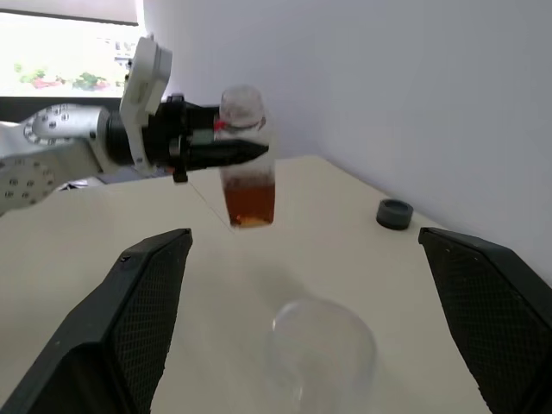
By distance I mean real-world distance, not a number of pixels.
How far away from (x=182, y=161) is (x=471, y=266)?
27.6 centimetres

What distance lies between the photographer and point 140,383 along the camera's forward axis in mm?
65

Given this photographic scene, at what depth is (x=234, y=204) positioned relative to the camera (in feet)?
1.220

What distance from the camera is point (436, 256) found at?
0.310 ft

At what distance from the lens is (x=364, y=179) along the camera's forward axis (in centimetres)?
84.8

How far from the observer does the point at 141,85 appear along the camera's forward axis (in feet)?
0.877

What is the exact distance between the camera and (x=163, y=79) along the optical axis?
0.893ft

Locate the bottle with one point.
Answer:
(247, 165)

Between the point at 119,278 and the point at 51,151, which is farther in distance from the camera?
the point at 51,151

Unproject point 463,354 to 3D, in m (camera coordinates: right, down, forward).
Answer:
(0.046, 0.036, 0.081)

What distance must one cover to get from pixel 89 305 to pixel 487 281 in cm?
8.0

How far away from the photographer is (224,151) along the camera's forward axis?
1.026 feet

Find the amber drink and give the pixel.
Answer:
(251, 203)

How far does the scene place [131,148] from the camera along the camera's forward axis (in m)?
0.309

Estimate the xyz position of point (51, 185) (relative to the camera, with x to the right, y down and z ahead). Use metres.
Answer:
(-0.207, -0.019, 0.318)

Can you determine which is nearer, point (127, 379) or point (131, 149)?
point (127, 379)

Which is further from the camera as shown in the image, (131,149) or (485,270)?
(131,149)
